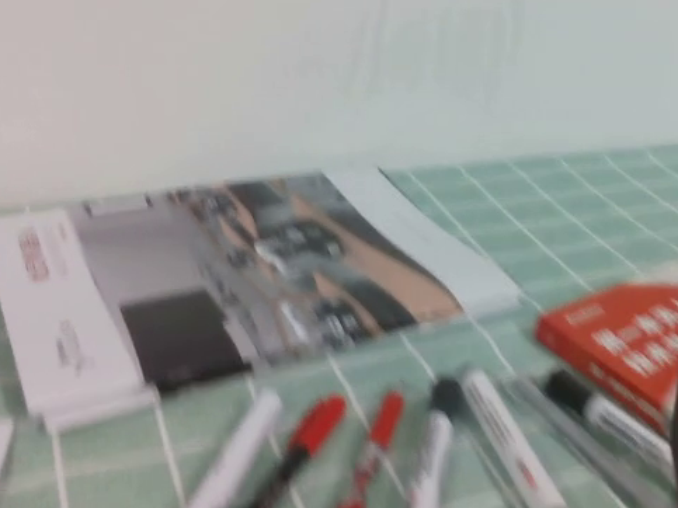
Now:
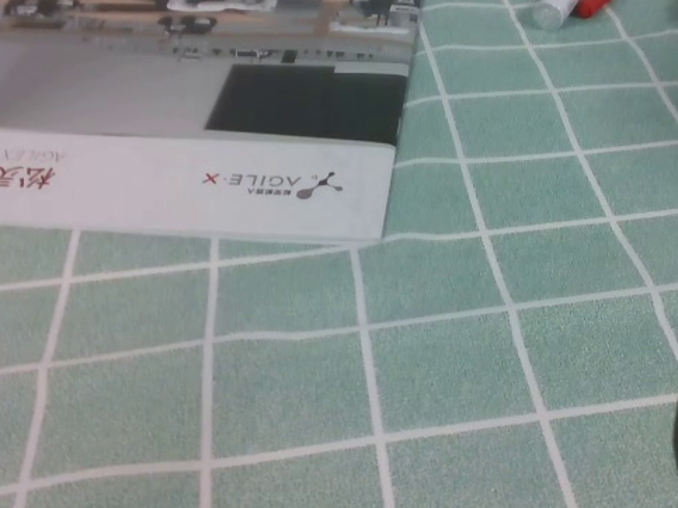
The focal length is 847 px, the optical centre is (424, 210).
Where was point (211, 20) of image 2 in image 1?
out of view
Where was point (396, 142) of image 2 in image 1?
out of view
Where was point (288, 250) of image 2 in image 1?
out of view
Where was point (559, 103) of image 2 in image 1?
out of view
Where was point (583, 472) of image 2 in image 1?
out of view
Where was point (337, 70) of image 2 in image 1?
out of view
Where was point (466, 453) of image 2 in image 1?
out of view
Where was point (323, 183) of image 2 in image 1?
out of view
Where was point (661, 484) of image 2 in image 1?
out of view
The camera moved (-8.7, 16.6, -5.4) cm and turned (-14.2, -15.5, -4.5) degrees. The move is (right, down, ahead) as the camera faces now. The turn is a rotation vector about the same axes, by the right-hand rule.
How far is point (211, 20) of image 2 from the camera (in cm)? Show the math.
In image 1: out of view, so can't triangulate
Depth by eye ≈ 41.2 cm
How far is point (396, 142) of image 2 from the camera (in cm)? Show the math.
In image 1: out of view, so can't triangulate
Depth by eye ≈ 34.3 cm
